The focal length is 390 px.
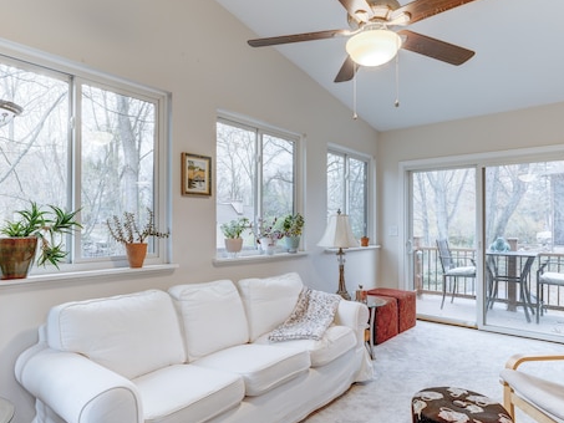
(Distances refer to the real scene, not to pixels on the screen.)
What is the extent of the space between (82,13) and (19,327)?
1.90m

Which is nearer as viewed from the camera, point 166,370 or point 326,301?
point 166,370

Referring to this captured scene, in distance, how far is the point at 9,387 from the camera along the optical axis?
81.9 inches

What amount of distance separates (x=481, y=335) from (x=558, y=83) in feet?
9.04

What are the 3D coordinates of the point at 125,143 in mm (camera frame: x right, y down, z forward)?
(-1113, -481, 2796)

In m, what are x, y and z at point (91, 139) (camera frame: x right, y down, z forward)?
(-1.26, -0.47, 2.62)

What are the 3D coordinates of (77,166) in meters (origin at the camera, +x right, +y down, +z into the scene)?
(-1.30, -0.29, 2.51)

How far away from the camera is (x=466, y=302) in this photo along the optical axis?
484 centimetres

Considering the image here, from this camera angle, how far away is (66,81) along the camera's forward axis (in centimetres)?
252

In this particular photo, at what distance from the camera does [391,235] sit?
5.28 m

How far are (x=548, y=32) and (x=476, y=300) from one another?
9.65 feet

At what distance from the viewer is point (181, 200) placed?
2993 mm

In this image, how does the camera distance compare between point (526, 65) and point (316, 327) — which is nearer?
point (316, 327)

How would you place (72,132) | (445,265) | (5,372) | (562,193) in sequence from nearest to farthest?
(5,372)
(72,132)
(562,193)
(445,265)

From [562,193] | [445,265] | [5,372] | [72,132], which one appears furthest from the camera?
[445,265]

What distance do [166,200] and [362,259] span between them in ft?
9.51

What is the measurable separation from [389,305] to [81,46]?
3.59m

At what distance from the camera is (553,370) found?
11.0ft

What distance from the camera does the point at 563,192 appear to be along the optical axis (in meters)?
4.09

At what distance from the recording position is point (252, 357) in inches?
92.6

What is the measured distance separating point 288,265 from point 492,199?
8.47 ft

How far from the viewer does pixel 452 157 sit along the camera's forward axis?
187 inches

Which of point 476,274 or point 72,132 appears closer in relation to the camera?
point 72,132
